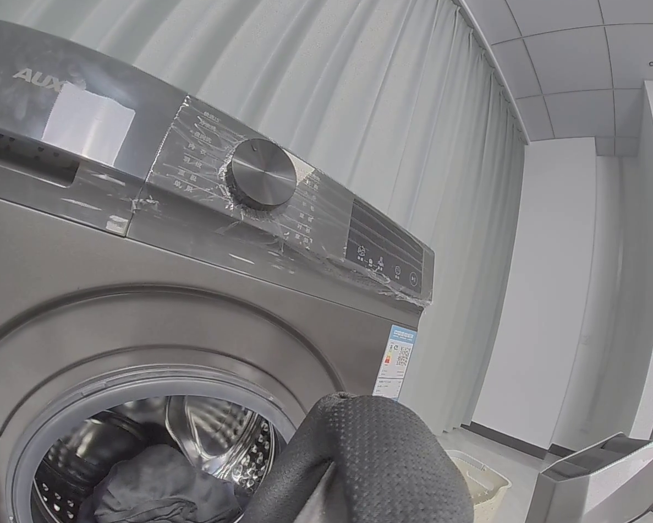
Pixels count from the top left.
**Question:** Point 433,80 closer than point 200,86?
**Answer:** no

**Question:** If I'm looking through this camera, how far away is point 193,218?
**Answer:** 210 mm

**Question:** Is the camera more than 800 mm away from point 205,496?
**Answer:** no

**Question:** the depth at point 365,103?
**Answer:** 1082 mm

**Question:** Point 406,111 — depth?
**Answer:** 1234 mm

**Question:** what is distance between point 406,111 and point 431,240
**Answer:** 632 mm

**Question:** At what distance from the camera does point 431,240 appear?
**Answer:** 1380 mm

**Question:** In the actual world, point 200,86 is how far from point 433,80?
**Answer:** 1213 mm

